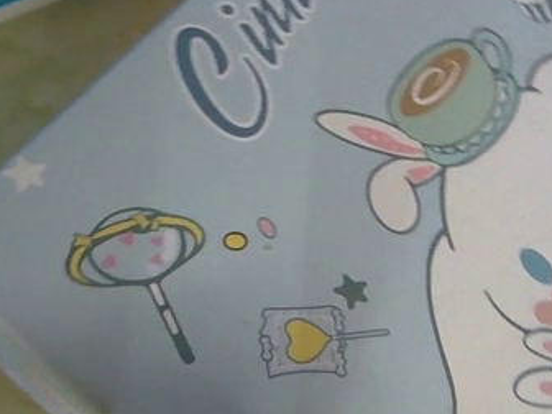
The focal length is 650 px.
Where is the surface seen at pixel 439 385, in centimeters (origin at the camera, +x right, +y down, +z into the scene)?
(2.7, 3.0, 11.3)

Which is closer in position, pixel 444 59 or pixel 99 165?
pixel 99 165

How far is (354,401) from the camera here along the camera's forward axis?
0.11 m

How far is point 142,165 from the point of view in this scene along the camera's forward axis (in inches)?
4.18

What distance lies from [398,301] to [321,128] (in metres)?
0.03

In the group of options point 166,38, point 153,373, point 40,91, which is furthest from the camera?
point 40,91

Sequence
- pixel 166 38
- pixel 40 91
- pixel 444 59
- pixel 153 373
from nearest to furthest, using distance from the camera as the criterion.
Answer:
1. pixel 153 373
2. pixel 166 38
3. pixel 444 59
4. pixel 40 91

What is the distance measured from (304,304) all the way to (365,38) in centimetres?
5.6

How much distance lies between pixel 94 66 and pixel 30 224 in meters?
0.11

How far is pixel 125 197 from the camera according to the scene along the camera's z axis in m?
0.10

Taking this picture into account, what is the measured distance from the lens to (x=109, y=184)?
4.05 inches

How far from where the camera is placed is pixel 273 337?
0.10 meters

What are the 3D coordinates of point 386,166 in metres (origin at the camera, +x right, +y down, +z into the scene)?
(0.020, -0.007, 0.124)

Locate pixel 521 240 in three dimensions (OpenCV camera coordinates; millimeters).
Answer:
(46, 7, 130)

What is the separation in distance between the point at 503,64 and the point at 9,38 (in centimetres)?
13.5

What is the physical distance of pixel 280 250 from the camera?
0.11 meters

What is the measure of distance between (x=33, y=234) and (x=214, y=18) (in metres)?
0.05

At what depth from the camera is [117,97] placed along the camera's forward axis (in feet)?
0.36

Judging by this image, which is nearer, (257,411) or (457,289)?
(257,411)

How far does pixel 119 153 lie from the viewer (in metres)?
0.10

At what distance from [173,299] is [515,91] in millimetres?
86

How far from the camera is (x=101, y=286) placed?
0.10 metres

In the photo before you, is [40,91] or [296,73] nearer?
[296,73]
